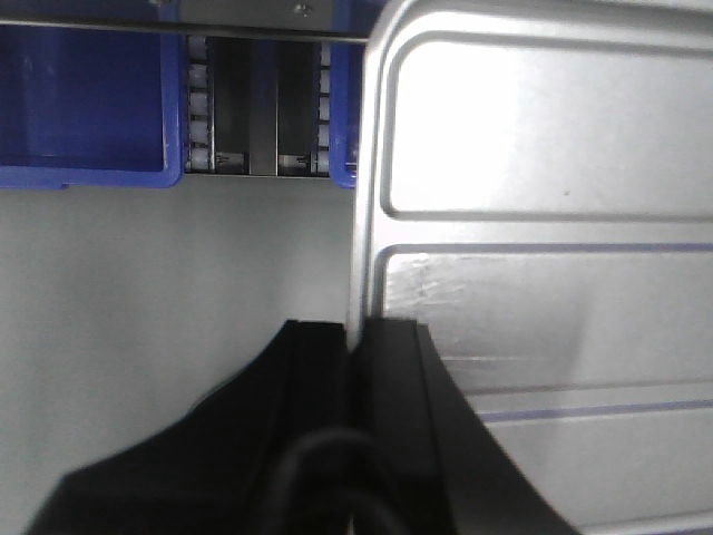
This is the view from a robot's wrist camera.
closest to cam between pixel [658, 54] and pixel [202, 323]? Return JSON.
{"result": "pixel [658, 54]"}

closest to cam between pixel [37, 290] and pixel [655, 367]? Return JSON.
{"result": "pixel [655, 367]"}

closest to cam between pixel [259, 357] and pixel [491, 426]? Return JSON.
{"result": "pixel [259, 357]"}

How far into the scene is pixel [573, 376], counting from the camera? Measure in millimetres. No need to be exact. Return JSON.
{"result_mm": 146}

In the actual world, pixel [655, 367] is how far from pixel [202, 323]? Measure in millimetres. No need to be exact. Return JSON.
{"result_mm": 849}

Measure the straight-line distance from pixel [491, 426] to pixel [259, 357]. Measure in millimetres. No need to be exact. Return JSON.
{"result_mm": 76}

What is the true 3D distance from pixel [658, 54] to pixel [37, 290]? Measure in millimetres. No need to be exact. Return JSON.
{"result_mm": 968}

